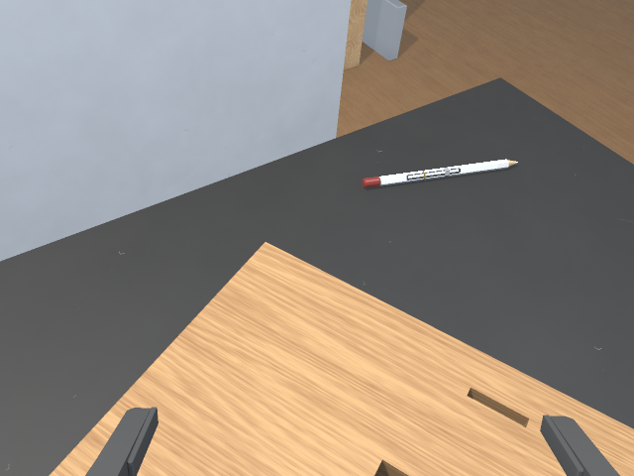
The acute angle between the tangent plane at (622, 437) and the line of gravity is 90 deg.
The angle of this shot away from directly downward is 42 deg.
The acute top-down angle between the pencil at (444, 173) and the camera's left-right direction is 15 deg.
